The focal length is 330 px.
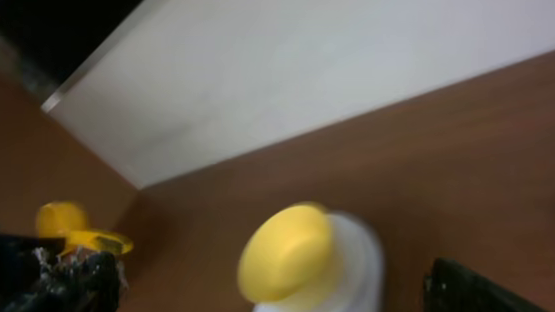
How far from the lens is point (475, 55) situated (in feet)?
1.582

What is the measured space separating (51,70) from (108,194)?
0.397 meters

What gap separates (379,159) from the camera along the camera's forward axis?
1.627 feet

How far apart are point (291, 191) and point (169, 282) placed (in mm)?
281

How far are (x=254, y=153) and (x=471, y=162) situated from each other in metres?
0.476

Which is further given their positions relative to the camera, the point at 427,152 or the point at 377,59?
the point at 377,59

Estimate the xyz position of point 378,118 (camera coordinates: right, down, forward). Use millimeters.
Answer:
(177, -66, 571)

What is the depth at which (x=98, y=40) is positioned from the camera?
0.741 metres

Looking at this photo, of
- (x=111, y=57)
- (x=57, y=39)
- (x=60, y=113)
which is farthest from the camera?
(x=60, y=113)

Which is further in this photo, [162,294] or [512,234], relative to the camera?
[162,294]

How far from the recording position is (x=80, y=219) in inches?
16.38

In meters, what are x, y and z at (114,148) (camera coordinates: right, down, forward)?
(-0.510, -0.024, 1.009)

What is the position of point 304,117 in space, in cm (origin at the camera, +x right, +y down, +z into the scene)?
(5.6, -8.0, 67.5)

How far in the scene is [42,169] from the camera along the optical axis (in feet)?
2.980

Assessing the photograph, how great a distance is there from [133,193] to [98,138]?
0.700ft

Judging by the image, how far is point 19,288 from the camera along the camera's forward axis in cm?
34.8

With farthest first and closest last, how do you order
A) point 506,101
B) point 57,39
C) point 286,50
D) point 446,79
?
point 57,39, point 286,50, point 446,79, point 506,101

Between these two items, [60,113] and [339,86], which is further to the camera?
[60,113]

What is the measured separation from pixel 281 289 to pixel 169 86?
54.7 centimetres

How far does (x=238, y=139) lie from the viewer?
791mm

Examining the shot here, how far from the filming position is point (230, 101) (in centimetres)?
71.3

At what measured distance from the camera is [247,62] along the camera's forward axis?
2.054 feet

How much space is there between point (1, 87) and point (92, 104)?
0.252m
